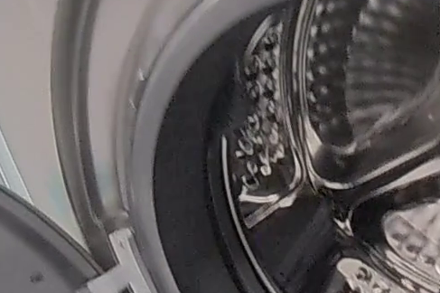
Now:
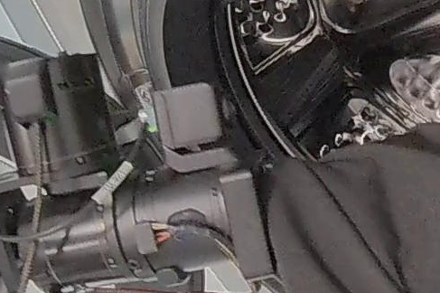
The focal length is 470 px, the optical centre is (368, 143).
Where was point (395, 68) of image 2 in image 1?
[388, 222]
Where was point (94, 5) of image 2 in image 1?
[69, 134]
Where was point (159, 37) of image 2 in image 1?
[148, 170]
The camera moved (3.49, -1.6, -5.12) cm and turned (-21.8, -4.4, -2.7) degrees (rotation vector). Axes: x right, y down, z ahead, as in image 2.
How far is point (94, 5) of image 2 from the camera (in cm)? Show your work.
In image 1: (69, 134)
Lens distortion: too large to triangulate
Depth by eye: about 31.5 cm
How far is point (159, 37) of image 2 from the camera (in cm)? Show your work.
In image 1: (148, 170)
Lens distortion: too large to triangulate
Depth by eye: about 28.5 cm
